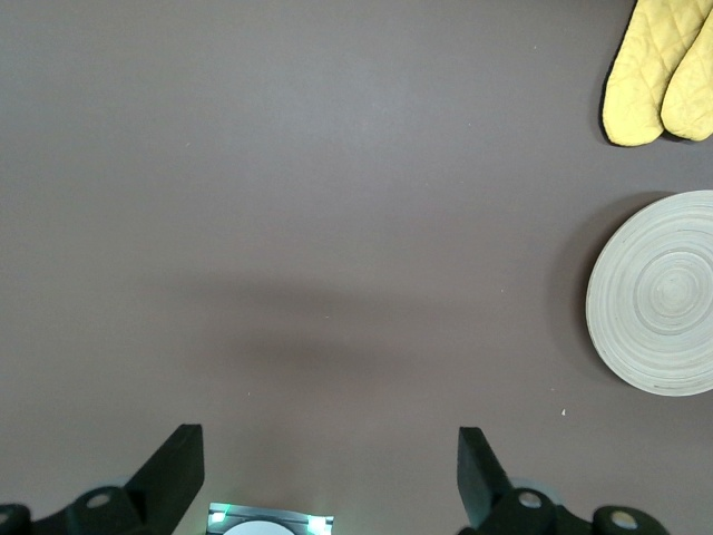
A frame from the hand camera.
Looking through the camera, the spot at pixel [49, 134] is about 0.552 m away.
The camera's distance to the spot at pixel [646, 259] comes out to 0.605 m.
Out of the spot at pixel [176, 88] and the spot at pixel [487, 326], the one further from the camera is the spot at pixel [487, 326].
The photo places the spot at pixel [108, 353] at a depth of 0.615 m.
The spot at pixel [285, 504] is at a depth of 0.681 m.
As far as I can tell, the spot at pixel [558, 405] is 0.667 m from the camera.
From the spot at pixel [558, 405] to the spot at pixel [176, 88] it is 0.710 m.
